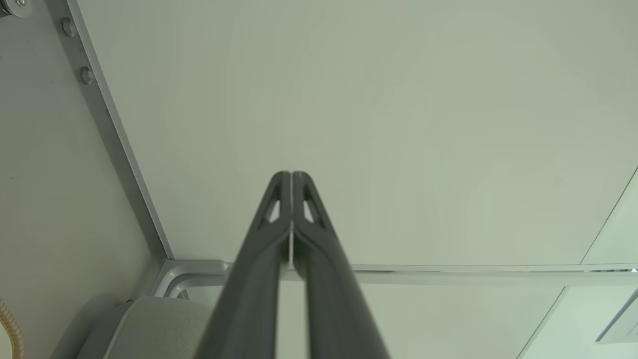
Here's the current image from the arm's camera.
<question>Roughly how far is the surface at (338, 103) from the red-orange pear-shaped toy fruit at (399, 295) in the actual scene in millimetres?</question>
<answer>Not in this picture</answer>
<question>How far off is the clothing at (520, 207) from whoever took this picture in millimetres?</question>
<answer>Clothing not visible</answer>
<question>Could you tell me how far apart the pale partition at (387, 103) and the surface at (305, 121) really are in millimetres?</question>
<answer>166 millimeters</answer>
